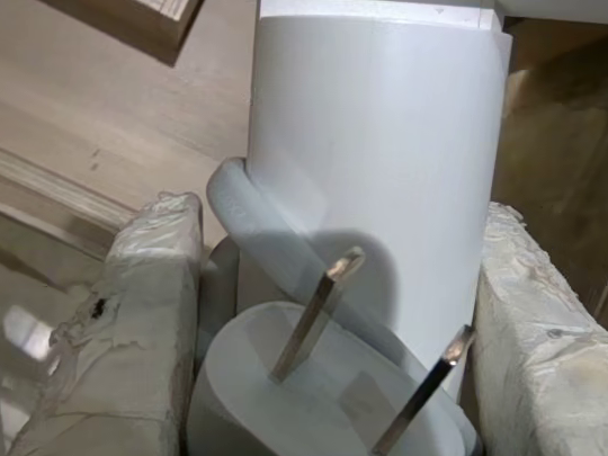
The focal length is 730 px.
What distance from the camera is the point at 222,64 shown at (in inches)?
29.02

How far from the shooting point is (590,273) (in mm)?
557

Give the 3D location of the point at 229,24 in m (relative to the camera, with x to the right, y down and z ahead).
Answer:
(-0.077, -0.206, 0.739)

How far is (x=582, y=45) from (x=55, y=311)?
69.4 centimetres

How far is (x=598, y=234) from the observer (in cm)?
57.1

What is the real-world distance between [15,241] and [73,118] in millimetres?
290

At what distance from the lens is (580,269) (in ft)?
1.870

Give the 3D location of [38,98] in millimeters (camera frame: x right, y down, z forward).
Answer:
(-260, -126, 698)

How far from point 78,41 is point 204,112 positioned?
14.0 cm

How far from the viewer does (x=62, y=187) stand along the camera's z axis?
703mm

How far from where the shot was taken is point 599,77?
680mm

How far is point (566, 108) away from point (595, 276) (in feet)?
0.722

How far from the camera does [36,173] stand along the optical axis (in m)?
0.698

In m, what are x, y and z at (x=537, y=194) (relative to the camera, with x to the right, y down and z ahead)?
(0.218, -0.031, 0.690)

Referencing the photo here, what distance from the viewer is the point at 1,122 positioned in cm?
69.1

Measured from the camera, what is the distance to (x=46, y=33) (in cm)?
69.9
